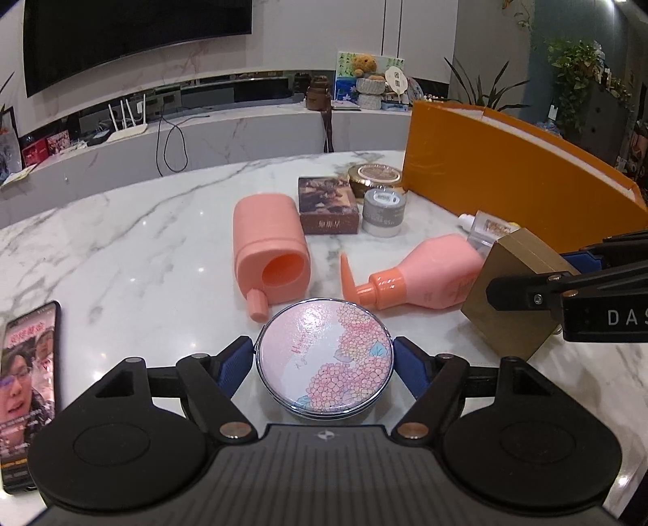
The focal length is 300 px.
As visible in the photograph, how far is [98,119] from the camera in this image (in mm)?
1070

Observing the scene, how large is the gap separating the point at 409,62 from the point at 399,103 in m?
0.31

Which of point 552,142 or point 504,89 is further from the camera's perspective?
point 504,89

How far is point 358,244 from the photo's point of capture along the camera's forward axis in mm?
280

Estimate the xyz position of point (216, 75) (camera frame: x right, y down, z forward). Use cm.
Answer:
(-53.7, -95.5, 119.3)

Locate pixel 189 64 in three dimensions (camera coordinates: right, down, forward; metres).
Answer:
(-0.657, -0.999, 1.105)

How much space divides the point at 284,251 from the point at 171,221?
0.19 m

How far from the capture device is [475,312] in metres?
0.18

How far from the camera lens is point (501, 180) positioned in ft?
0.88

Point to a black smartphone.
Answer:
[28,389]

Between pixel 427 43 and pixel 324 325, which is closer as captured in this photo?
pixel 324 325

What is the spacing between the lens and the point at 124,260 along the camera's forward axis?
0.820 feet

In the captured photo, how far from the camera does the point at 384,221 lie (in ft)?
0.92

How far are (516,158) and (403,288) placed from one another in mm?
191

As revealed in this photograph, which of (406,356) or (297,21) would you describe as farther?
(297,21)

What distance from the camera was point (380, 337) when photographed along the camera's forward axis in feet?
0.47

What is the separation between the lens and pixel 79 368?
0.16m

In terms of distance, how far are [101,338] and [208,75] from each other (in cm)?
147.7
